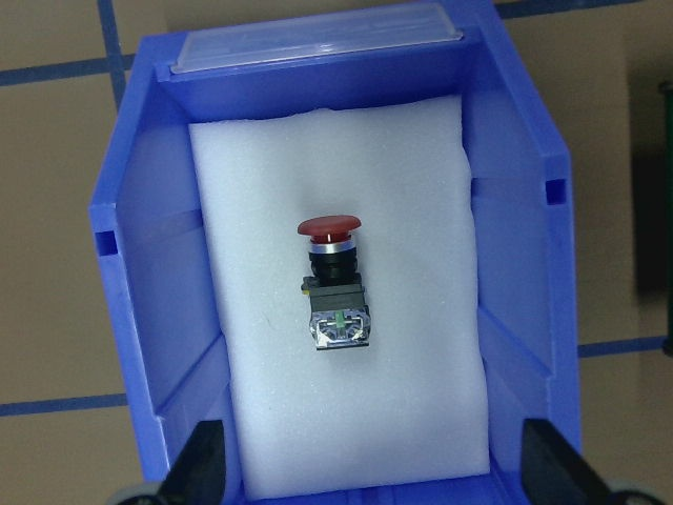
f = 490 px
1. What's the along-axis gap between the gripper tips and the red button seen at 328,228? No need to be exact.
5 in.
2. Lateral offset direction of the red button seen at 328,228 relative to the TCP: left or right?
Left, no doubt.
